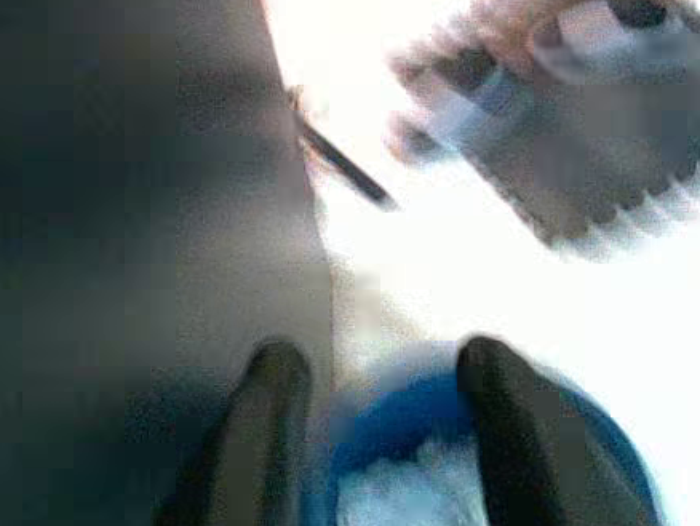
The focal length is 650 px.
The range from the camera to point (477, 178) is 105.2 centimeters.
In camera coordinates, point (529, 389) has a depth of 8.6 centimeters.
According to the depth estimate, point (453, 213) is 101.7 centimeters from the camera.
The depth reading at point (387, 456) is 65.1 centimeters.
